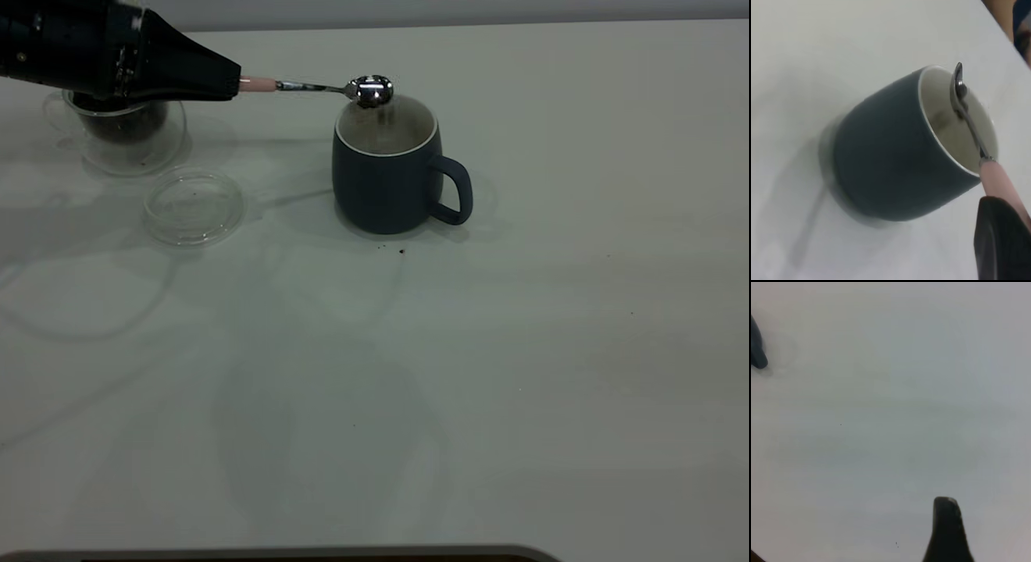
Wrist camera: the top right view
**I need the width of the grey cup near 892,161.
A: 5 centimeters
B: 10 centimeters**
B

